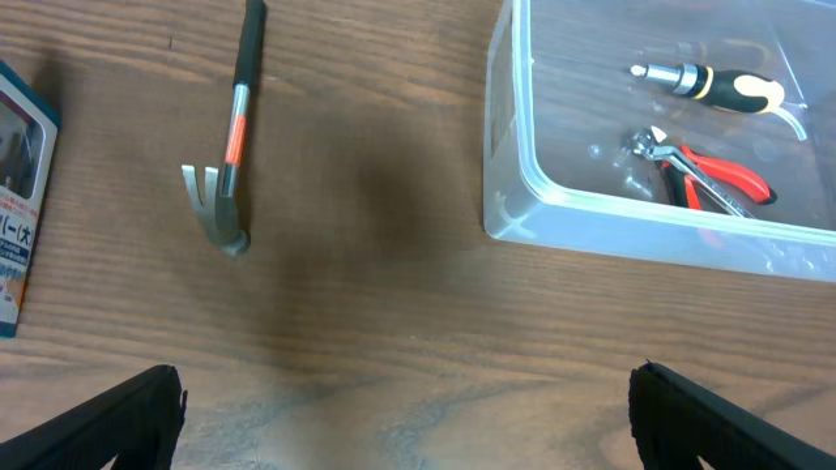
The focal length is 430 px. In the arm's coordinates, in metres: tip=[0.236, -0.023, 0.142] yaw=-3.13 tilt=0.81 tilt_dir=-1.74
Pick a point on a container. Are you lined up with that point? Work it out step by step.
Container: at (576, 193)
Where the gripper would land if it went straight down: (368, 385)
Offset right in the picture ≈ 0.081 m
Offset up in the picture ≈ 0.080 m
Picture right, in the arm's axes = (cos(yaw), sin(yaw)) = (cos(-3.13), sin(-3.13)) = (-1.000, -0.012)
Picture up, in the arm's axes = (-sin(yaw), cos(yaw)) = (0.012, -1.000)
Move = offset right * picture right + offset up * picture up = 0.081 * (-1.000, -0.012) + 0.080 * (0.012, -1.000) = (-0.080, -0.081) m
New position = tip + move = (0.236, -0.023) + (-0.080, -0.081) = (0.156, -0.104) m
Length of the move = sqrt((-0.080)^2 + (-0.081)^2) = 0.114 m
Lined up (within 0.02 m)? 0.114 >= 0.02, so no
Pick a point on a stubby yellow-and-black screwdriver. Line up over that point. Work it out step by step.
Stubby yellow-and-black screwdriver: at (733, 90)
Where the gripper would land if it went straight down: (368, 385)
Offset right in the picture ≈ 0.273 m
Offset up in the picture ≈ 0.219 m
Picture right, in the arm's axes = (cos(yaw), sin(yaw)) = (cos(-3.13), sin(-3.13)) = (-1.000, -0.012)
Picture up, in the arm's axes = (-sin(yaw), cos(yaw)) = (0.012, -1.000)
Move = offset right * picture right + offset up * picture up = 0.273 * (-1.000, -0.012) + 0.219 * (0.012, -1.000) = (-0.270, -0.222) m
New position = tip + move = (0.236, -0.023) + (-0.270, -0.222) = (-0.034, -0.245) m
Length of the move = sqrt((-0.270)^2 + (-0.222)^2) = 0.350 m
Lined up already (within 0.02 m)? 0.350 >= 0.02, so no
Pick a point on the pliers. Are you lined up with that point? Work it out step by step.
Pliers: at (692, 170)
Where the gripper would land if it went straight down: (368, 385)
Offset right in the picture ≈ 0.221 m
Offset up in the picture ≈ 0.145 m
Picture right, in the arm's axes = (cos(yaw), sin(yaw)) = (cos(-3.13), sin(-3.13)) = (-1.000, -0.012)
Picture up, in the arm's axes = (-sin(yaw), cos(yaw)) = (0.012, -1.000)
Move = offset right * picture right + offset up * picture up = 0.221 * (-1.000, -0.012) + 0.145 * (0.012, -1.000) = (-0.219, -0.148) m
New position = tip + move = (0.236, -0.023) + (-0.219, -0.148) = (0.017, -0.171) m
Length of the move = sqrt((-0.219)^2 + (-0.148)^2) = 0.264 m
Lined up (within 0.02 m)? 0.264 >= 0.02, so no
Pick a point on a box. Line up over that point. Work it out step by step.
Box: at (30, 123)
Where the gripper would land if it went straight down: (368, 385)
Offset right in the picture ≈ -0.194 m
Offset up in the picture ≈ 0.135 m
Picture right, in the arm's axes = (cos(yaw), sin(yaw)) = (cos(-3.13), sin(-3.13)) = (-1.000, -0.012)
Picture up, in the arm's axes = (-sin(yaw), cos(yaw)) = (0.012, -1.000)
Move = offset right * picture right + offset up * picture up = -0.194 * (-1.000, -0.012) + 0.135 * (0.012, -1.000) = (0.196, -0.133) m
New position = tip + move = (0.236, -0.023) + (0.196, -0.133) = (0.432, -0.156) m
Length of the move = sqrt(0.196^2 + (-0.133)^2) = 0.237 m
Lined up already (within 0.02 m)? 0.237 >= 0.02, so no
